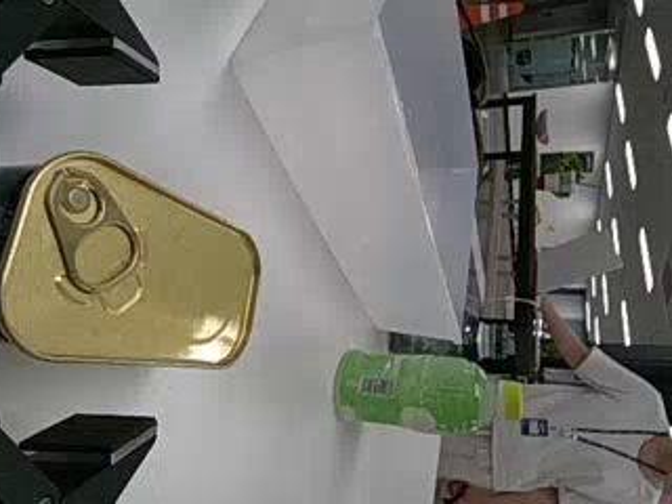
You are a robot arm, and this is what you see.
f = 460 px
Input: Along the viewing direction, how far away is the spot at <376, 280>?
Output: About 0.399 metres.
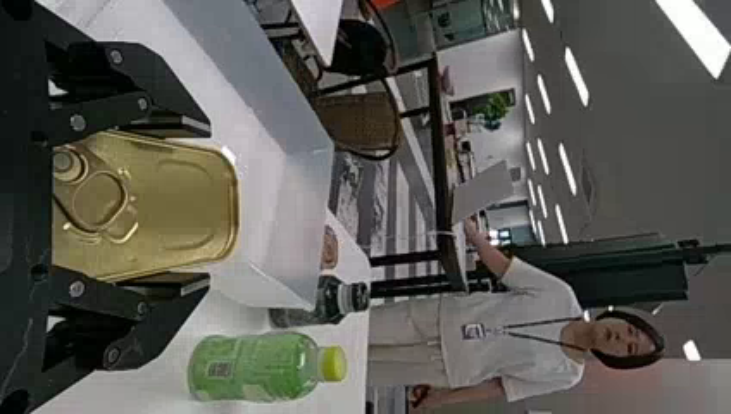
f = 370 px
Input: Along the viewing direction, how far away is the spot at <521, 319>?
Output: About 1.516 metres.
